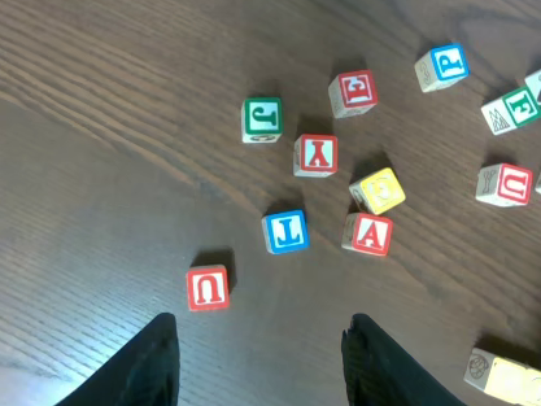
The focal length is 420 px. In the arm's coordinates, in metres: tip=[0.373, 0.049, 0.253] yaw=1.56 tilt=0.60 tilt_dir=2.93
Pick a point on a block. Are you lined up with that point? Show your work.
Block: at (317, 147)
Going straight down, the gripper lands at: (216, 270)
Gap right in the picture: about 0.079 m
Gap up in the picture: about 0.099 m
Picture right, in the arm's axes = (cos(yaw), sin(yaw)) = (cos(1.56), sin(1.56)) = (0.011, 1.000)
Picture up, in the arm's axes = (-sin(yaw), cos(yaw)) = (-1.000, 0.011)
Move = gap right * picture right + gap up * picture up = 0.079 * (0.011, 1.000) + 0.099 * (-1.000, 0.011) = (-0.098, 0.080) m
Goal = tip + move = (0.373, 0.049) + (-0.098, 0.080) = (0.275, 0.129) m
Length of the move = sqrt((-0.098)^2 + 0.080^2) = 0.127 m
Lined up (within 0.02 m)? 0.127 >= 0.02, so no
